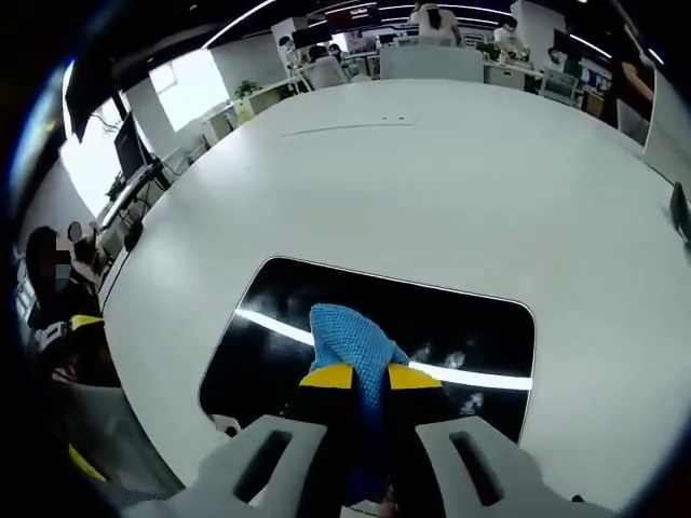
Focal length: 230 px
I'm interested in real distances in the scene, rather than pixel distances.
Q: What's the length of the vector from the spot at (518,284) to the spot at (350,359)?
A: Roughly 5.5 inches
Q: What's the length of the vector from the spot at (388,394) to the spot at (518,366)?
A: Roughly 3.7 inches
Q: What's the length of the vector from the spot at (487,248) to the spot at (460,228)?
A: Roughly 1.3 inches
